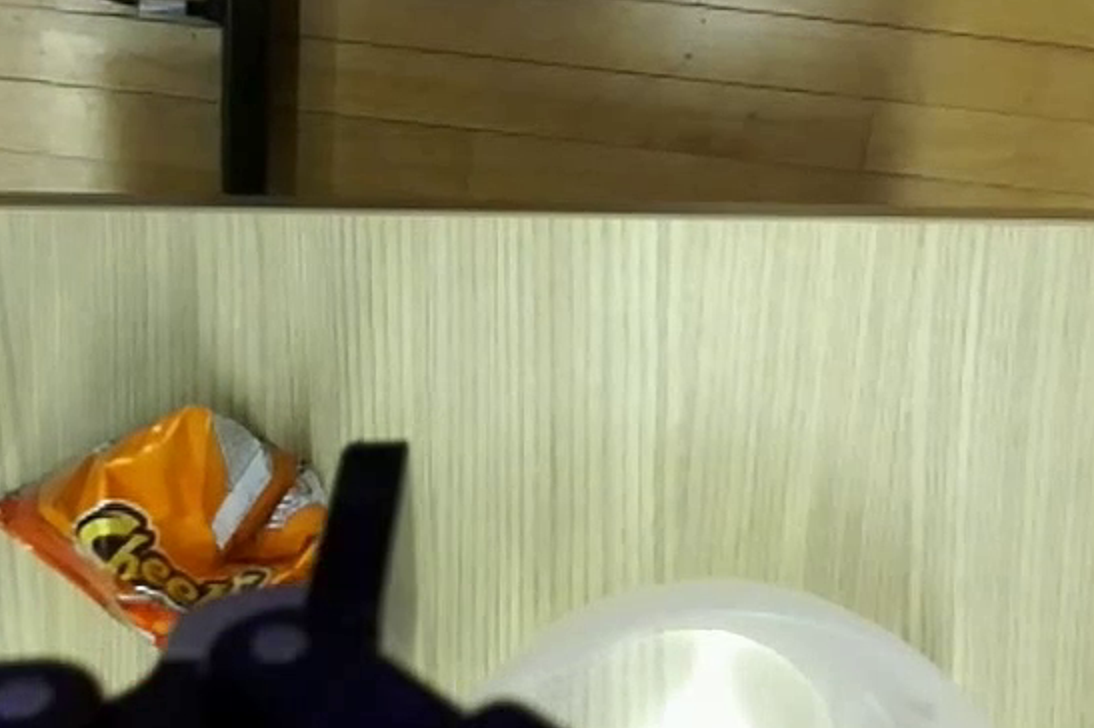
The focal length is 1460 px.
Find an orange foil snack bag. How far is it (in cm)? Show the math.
Pixel: (177, 521)
Edge pixels: (68, 577), (305, 466)
Apparent span = sqrt((305 - 68)^2 + (577 - 466)^2) = 262 px
True span ≈ 8.3 cm
Distance = focal length * true span / apparent span = 1460 * 8.3 / 262 = 46.3 cm
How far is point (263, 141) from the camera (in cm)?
116.3
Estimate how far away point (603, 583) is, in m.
0.513
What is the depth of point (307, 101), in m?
1.191
